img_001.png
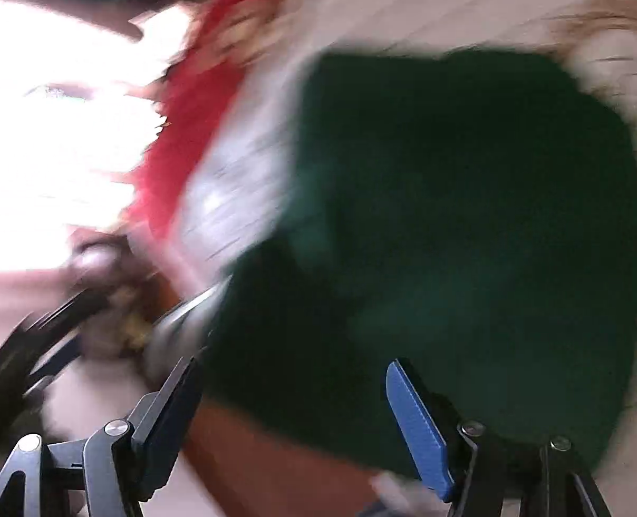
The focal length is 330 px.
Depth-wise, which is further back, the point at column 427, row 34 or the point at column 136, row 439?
the point at column 427, row 34

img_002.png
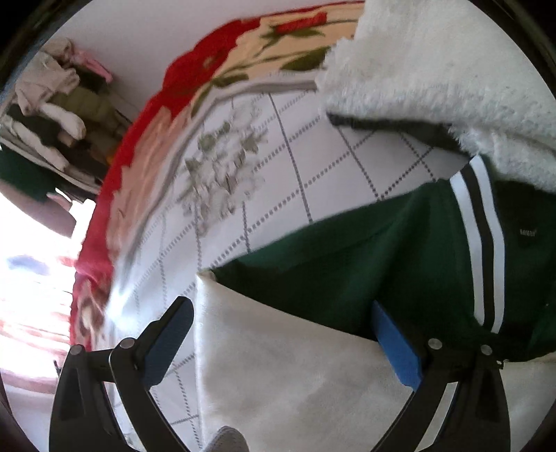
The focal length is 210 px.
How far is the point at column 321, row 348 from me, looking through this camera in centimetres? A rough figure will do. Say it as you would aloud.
eleven centimetres

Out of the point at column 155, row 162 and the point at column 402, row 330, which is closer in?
the point at column 402, row 330

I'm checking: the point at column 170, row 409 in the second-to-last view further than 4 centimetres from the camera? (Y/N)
Y

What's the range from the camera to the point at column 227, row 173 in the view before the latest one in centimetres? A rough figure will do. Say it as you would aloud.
forty-eight centimetres

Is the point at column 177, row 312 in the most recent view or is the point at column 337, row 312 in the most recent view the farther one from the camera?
the point at column 337, row 312 in the most recent view

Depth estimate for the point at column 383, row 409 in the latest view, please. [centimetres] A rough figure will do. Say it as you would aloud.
nine centimetres

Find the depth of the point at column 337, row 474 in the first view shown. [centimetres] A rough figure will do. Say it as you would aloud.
one hundred three centimetres

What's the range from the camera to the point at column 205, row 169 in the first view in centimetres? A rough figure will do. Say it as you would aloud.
fifty-two centimetres

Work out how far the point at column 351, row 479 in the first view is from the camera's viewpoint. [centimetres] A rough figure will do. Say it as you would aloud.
one hundred centimetres

